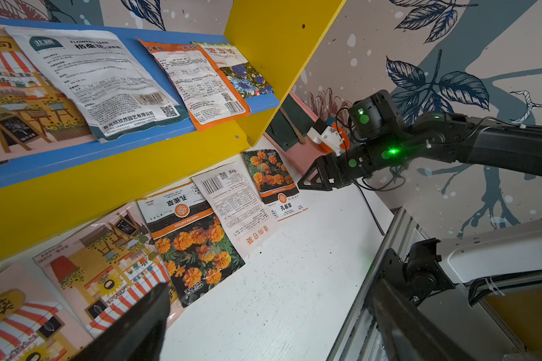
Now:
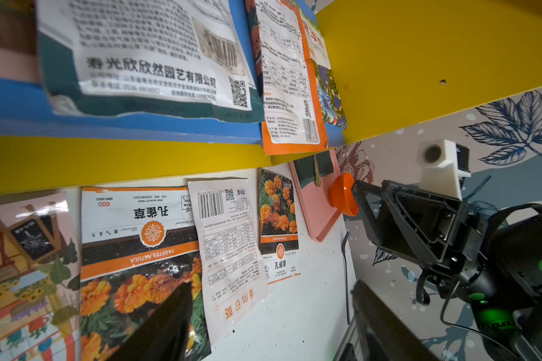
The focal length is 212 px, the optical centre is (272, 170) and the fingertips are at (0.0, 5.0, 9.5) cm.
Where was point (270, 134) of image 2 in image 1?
[199, 121]
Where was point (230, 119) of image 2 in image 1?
[167, 123]
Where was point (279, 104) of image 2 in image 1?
[201, 104]
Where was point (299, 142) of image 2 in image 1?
[224, 117]
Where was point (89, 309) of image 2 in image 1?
[163, 251]
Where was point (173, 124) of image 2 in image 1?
[140, 135]
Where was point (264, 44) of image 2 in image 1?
[179, 80]
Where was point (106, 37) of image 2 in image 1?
[105, 118]
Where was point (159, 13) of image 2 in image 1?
[118, 101]
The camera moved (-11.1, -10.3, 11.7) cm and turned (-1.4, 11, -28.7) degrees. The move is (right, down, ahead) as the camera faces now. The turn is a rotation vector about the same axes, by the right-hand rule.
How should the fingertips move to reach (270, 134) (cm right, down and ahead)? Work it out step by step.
Same point in image 1: (199, 121)
Lens distortion: small
With the camera's turn undone = (199, 121) rotated by (1.4, -11, 28.7) degrees = (189, 70)
Parallax in x = 189 - 270 = -81 px
Pixels from centre = 189 - 272 = -83 px
Depth = (focal length * move right - pixels from centre * move ahead) / parallax = (212 * (-11.1) - (-83) * 11.7) / (-81) = (-2353.2 - (-971.1)) / (-81) = -1382.1 / (-81) = 17.1 cm
Right of the camera ~ -0.1 cm
Down from the camera ~ -2.7 cm
Offset = (right, down, depth) - fingertips = (-0.1, -2.7, 17.1) - (0.0, 5.0, 9.5) = (-0.1, -7.7, 7.6) cm
If I closed now, would that point be between the fingertips? no
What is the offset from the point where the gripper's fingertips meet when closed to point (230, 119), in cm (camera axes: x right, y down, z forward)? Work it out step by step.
Same point in image 1: (167, 123)
Lens distortion: small
With the camera's turn undone = (167, 123) rotated by (1.4, -11, 28.7) degrees = (154, 51)
Parallax in x = 154 - 230 = -76 px
Pixels from centre = 154 - 272 = -118 px
Depth = (focal length * move right - pixels from centre * move ahead) / parallax = (212 * (-11.1) - (-118) * 11.7) / (-76) = (-2353.2 - (-1380.6)) / (-76) = -972.6 / (-76) = 12.8 cm
Right of the camera ~ -2.6 cm
Down from the camera ~ -2.9 cm
Offset = (right, down, depth) - fingertips = (-2.6, -2.9, 12.8) - (0.0, 5.0, 9.5) = (-2.6, -7.9, 3.3) cm
If I closed now, would that point be between the fingertips? no
